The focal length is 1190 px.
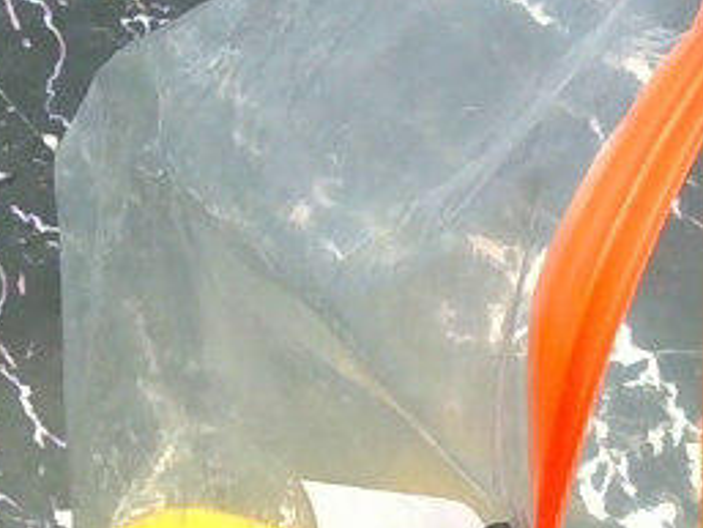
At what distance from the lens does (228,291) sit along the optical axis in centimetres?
39.3

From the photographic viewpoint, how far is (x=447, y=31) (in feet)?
1.476

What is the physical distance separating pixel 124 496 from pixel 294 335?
73mm

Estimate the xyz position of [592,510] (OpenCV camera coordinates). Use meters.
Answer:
(0.077, 0.078, 0.367)

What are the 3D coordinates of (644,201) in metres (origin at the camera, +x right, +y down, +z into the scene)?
(0.030, -0.007, 0.120)

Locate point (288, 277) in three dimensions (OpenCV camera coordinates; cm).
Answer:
(-1.9, 0.5, 39.6)

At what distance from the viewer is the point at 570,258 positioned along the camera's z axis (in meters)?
0.120

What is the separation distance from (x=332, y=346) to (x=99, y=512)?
0.087m

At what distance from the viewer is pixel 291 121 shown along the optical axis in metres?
0.425

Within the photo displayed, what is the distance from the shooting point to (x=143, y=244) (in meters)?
0.397

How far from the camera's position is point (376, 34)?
0.446 meters

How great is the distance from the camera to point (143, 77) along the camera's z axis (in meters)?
0.424

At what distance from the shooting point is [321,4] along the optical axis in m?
0.447

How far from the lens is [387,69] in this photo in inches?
17.30
